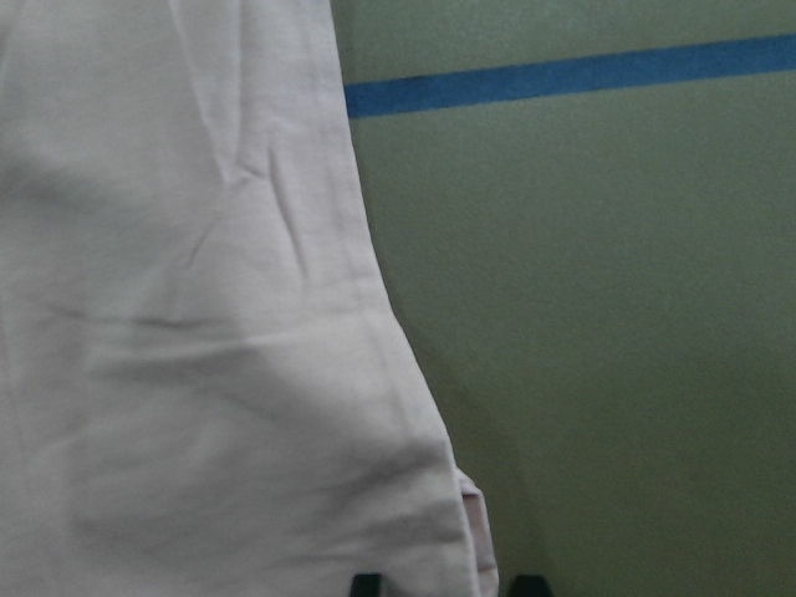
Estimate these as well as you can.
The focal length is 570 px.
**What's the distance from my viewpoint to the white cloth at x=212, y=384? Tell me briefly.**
Approximately 15.2 centimeters.

